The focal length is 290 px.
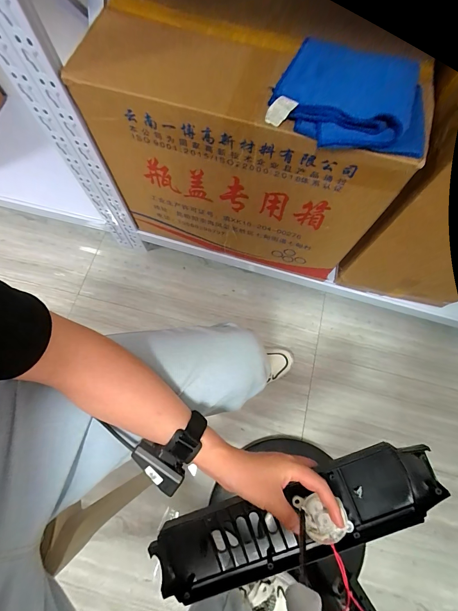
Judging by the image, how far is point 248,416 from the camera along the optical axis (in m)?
0.910

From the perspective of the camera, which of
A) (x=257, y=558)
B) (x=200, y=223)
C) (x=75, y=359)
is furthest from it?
(x=200, y=223)

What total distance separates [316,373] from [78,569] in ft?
2.762

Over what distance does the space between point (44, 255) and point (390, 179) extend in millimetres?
1082

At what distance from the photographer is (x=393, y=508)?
0.364 meters

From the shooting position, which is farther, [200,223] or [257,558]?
[200,223]

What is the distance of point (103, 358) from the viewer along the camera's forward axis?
1.074ft

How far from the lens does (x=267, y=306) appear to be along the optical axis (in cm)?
101.2

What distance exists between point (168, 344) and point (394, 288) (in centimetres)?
67.5

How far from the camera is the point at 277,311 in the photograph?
3.317ft

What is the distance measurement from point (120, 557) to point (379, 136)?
1.107 m

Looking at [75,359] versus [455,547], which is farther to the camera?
[455,547]

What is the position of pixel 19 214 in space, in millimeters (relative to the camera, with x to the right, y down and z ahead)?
(-796, -347, 1115)

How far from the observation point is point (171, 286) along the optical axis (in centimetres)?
102.7

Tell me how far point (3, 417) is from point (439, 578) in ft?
3.697

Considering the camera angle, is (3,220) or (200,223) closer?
(200,223)

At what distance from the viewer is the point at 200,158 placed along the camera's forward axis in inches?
21.56

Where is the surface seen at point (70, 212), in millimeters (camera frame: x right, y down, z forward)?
(-511, -299, 943)

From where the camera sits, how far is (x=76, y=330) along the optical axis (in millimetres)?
319

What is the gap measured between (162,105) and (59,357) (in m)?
0.413

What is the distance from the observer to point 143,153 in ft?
1.919

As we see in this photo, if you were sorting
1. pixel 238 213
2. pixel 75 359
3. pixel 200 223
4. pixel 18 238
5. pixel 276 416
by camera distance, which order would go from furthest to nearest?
pixel 18 238, pixel 276 416, pixel 200 223, pixel 238 213, pixel 75 359

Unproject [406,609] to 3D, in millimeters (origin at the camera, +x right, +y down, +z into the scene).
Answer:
(474, 810, 779)
